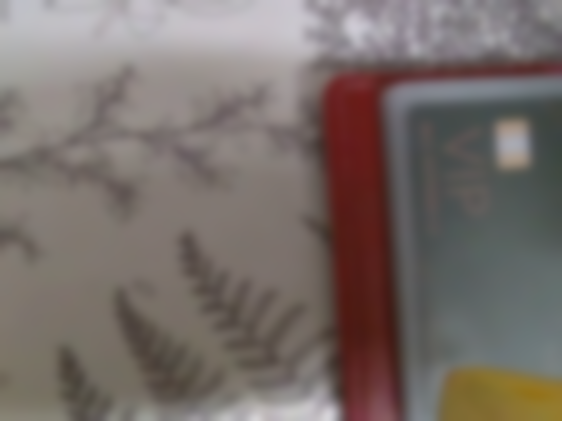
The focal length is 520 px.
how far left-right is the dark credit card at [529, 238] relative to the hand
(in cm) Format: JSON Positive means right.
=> {"right_cm": 7.3}
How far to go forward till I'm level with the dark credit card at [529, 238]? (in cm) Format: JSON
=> {"value_cm": 3.7}
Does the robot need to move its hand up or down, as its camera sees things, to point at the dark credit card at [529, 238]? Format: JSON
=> {"value": "up"}
